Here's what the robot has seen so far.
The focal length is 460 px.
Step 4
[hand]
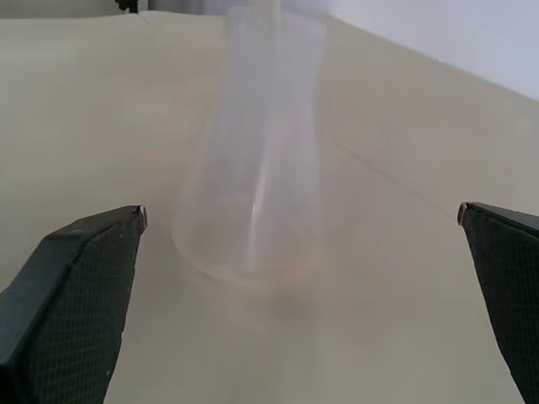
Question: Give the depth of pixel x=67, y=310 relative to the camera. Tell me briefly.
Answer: About 6.6 cm.

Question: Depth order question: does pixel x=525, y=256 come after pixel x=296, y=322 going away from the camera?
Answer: no

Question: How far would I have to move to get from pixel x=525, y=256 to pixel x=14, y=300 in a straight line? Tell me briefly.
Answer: Somewhere around 7.9 cm.

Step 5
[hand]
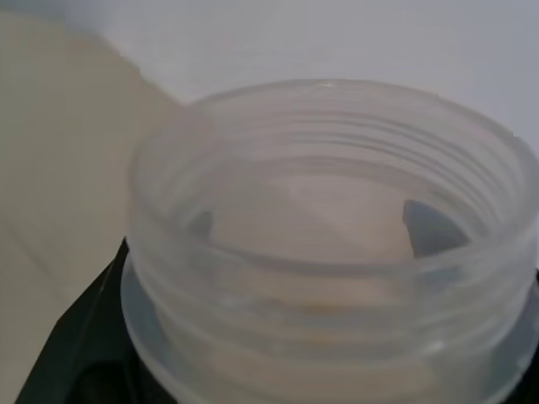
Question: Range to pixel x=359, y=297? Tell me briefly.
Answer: 8.3 cm.

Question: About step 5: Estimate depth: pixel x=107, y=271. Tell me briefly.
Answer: Depth: 7.2 cm.

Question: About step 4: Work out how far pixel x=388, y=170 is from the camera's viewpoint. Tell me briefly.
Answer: The depth is 38.5 cm.

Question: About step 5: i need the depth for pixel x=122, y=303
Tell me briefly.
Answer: It's roughly 6.7 cm from the lens.

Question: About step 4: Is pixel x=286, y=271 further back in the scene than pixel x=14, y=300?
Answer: yes

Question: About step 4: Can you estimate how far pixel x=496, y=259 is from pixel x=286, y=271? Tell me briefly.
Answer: Straight line: 17.7 cm.

